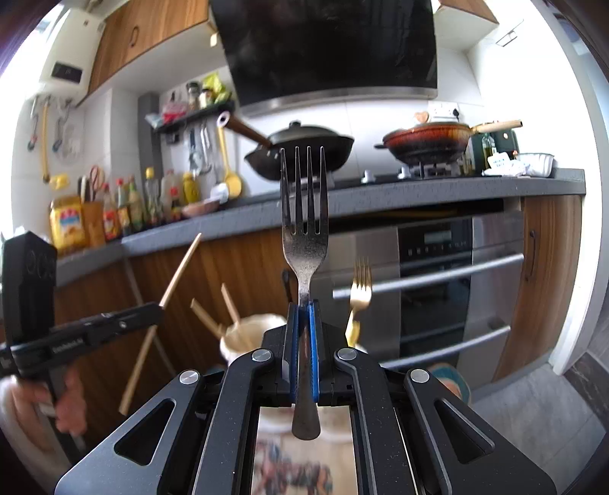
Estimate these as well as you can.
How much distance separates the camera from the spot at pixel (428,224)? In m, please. About 0.436 metres from the camera.
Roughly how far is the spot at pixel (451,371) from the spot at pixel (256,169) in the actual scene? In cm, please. Around 72.1 centimetres, point to point.
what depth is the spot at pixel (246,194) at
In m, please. I'd estimate 1.003 metres.
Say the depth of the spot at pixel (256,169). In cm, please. That's 68.8 centimetres.
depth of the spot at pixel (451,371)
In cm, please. About 30.8 centimetres from the camera.
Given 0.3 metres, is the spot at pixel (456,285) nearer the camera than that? nope
